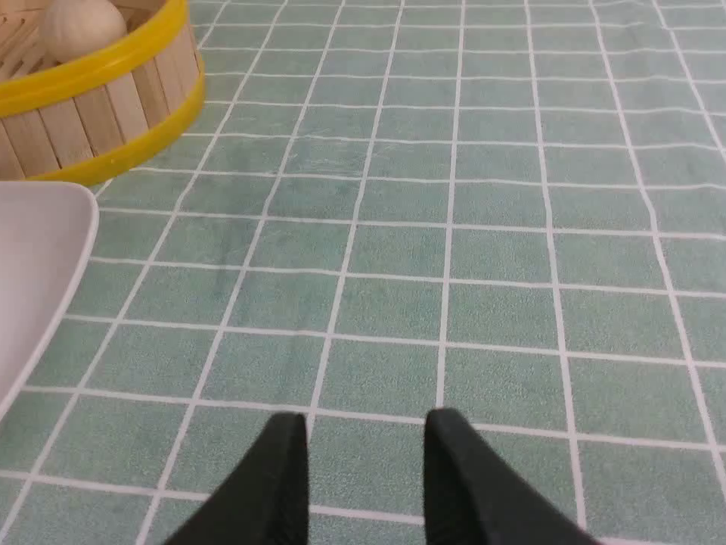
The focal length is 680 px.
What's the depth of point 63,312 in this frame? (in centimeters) 28.3 centimeters
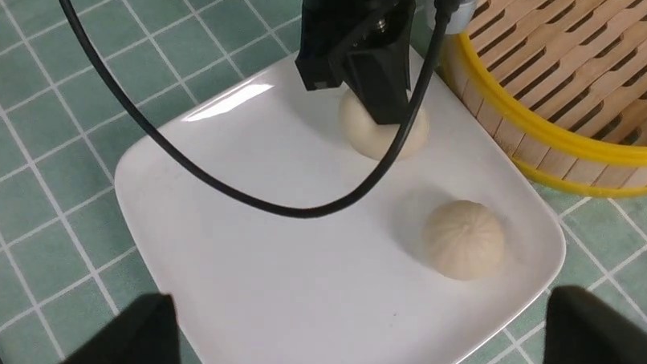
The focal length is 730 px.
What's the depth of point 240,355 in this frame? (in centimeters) 46.9 centimeters
